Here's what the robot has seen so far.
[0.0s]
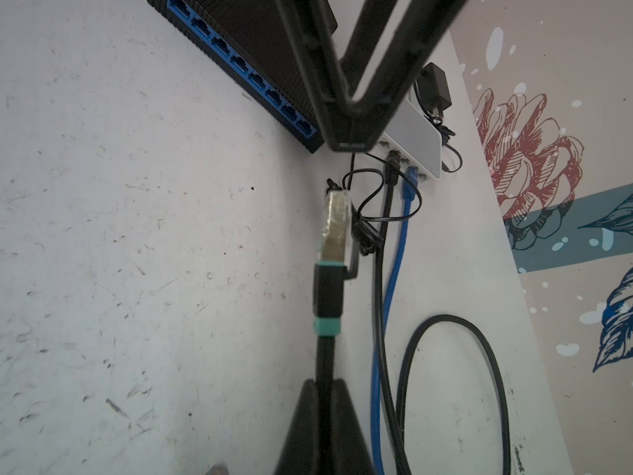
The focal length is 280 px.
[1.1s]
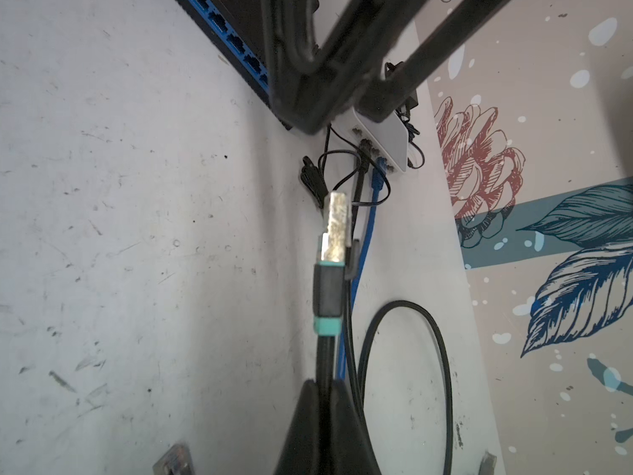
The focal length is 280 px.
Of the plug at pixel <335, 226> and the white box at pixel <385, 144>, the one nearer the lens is the plug.
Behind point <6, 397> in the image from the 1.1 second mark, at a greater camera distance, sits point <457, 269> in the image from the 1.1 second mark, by 335 mm.
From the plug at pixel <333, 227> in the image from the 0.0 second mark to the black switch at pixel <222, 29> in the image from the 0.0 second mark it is 162 mm.
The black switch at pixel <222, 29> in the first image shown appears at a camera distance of 178 mm.
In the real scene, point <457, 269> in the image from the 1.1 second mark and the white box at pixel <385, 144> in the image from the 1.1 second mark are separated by 246 mm, point to point.
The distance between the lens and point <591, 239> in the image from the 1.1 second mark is 403 mm.
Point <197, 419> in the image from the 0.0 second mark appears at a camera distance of 147 mm.
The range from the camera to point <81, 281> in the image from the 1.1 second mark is 123 mm.
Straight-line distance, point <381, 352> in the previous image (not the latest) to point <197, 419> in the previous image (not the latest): 130 mm.
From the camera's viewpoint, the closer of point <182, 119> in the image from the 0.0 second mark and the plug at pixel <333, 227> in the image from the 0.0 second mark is the plug at pixel <333, 227> in the image from the 0.0 second mark.
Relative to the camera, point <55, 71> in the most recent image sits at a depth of 129 mm.
